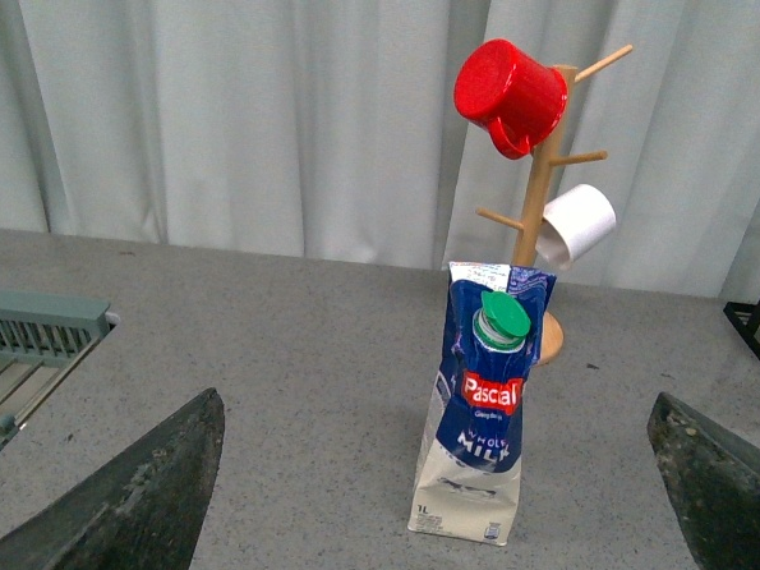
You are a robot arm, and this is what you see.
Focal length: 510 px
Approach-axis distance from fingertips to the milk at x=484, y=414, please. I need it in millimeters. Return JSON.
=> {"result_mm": 139}
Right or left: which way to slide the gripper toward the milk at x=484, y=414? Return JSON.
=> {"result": "right"}
